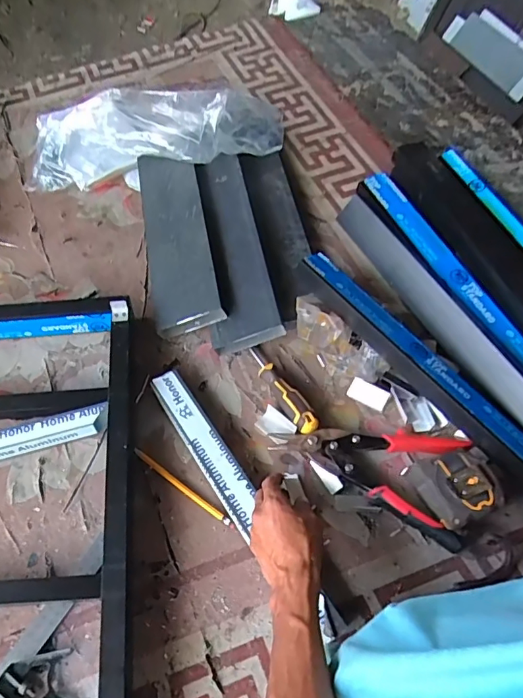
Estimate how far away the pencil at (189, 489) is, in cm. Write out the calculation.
Edges: (134, 451), (231, 525)
True size parallel to the image plane ≈ 15.0 cm
Size in pixels = √((231 - 134)² + (525 - 451)²) = 122 px
Focal length ≈ 490 px
Distance from the camera = focal length · true size / size in pixels = 490 · 15.0 / 122 = 60.2 cm
